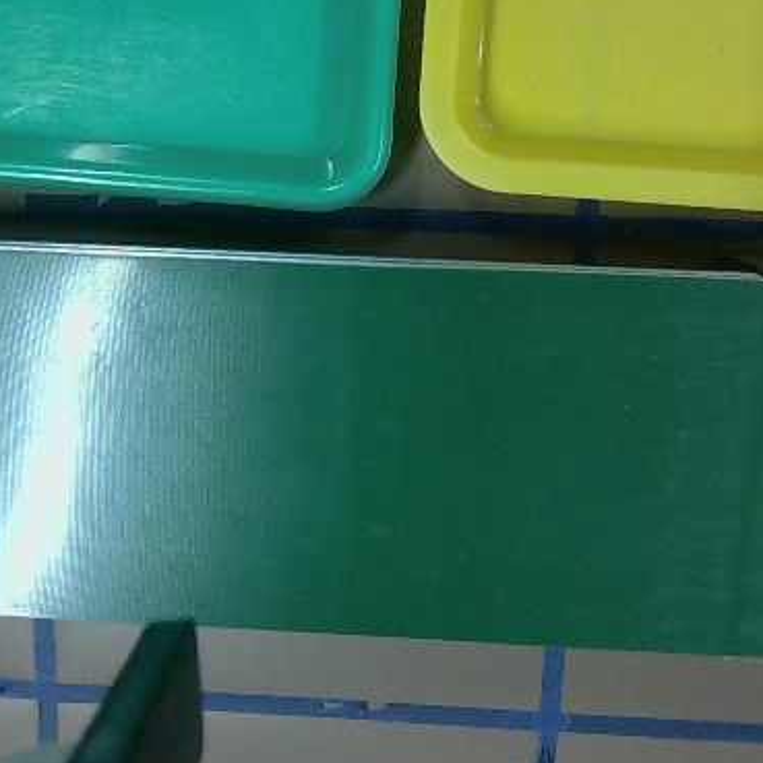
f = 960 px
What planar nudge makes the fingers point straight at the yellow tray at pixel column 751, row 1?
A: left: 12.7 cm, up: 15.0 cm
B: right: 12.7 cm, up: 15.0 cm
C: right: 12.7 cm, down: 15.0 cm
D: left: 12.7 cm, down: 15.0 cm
B

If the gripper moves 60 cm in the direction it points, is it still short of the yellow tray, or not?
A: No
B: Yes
A

